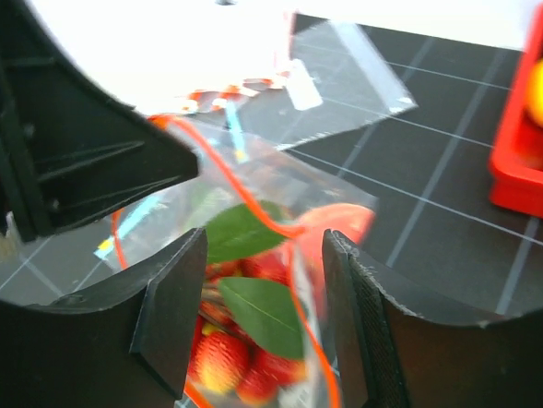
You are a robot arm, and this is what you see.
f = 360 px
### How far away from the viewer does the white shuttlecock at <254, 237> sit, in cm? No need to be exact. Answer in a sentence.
No white shuttlecock in view, so I can't say.

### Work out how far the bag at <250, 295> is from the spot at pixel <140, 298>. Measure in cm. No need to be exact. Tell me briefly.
Just about 15 cm.

